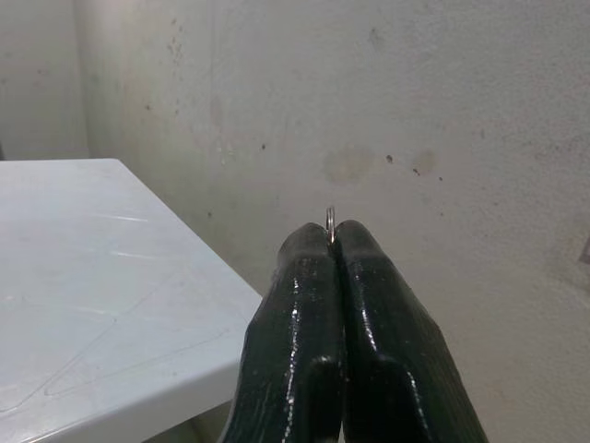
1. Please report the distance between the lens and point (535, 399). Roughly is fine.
~31 centimetres.
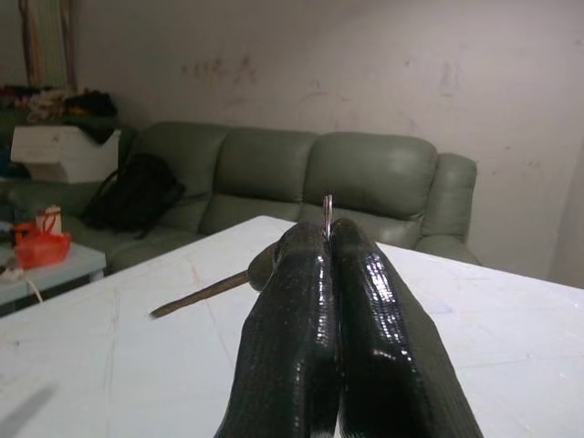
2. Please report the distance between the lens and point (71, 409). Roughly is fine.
~30 centimetres.
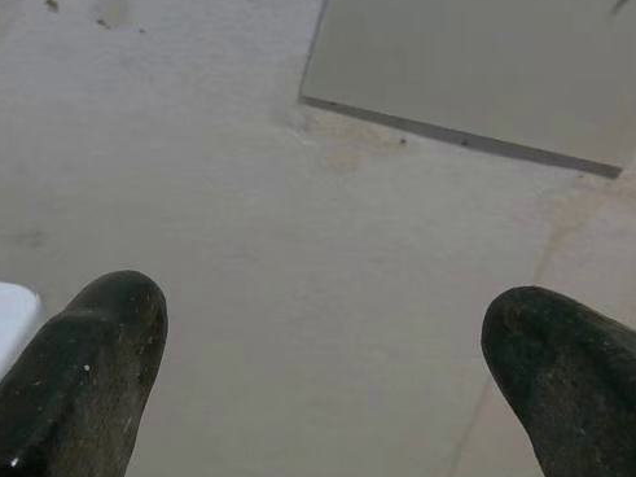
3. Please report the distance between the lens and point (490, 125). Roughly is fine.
~45 centimetres.
